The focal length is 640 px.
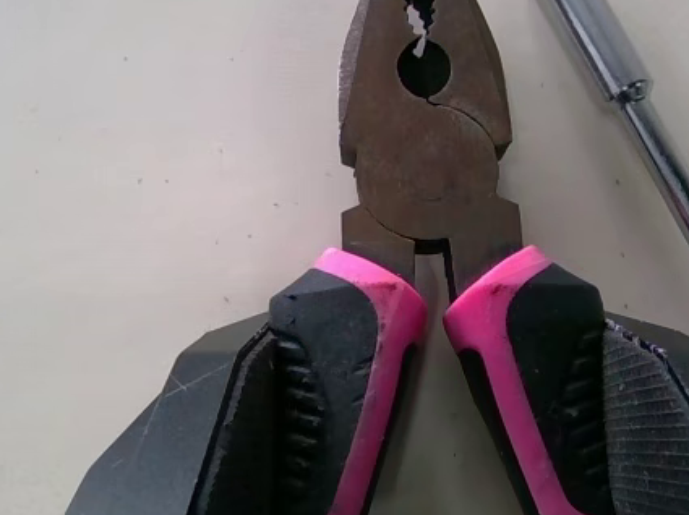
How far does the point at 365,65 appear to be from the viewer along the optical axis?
9.8cm

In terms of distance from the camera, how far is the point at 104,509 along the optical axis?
0.199 ft

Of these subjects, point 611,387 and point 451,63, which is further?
point 451,63

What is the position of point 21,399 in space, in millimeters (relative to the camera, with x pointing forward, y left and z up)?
(103, 51, -23)

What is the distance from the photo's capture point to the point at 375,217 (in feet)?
0.298

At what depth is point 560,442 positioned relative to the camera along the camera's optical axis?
7.9 centimetres

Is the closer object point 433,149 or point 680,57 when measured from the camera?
point 433,149

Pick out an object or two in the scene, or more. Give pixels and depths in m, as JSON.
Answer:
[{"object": "pliers", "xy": [427, 170], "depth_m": 0.093}, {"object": "screwdriver", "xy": [670, 170], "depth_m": 0.103}]

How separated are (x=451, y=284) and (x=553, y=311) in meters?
0.015

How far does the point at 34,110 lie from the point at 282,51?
0.045 meters

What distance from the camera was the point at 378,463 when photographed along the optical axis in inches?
3.35

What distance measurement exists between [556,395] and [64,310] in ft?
0.258

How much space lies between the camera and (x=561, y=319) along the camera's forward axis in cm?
8.3

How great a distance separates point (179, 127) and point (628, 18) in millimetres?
86

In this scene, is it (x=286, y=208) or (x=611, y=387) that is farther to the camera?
(x=286, y=208)

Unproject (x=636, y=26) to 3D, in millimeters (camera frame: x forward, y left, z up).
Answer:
(119, -55, 44)

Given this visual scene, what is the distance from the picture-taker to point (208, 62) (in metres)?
0.118

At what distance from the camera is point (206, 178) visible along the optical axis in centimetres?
11.3
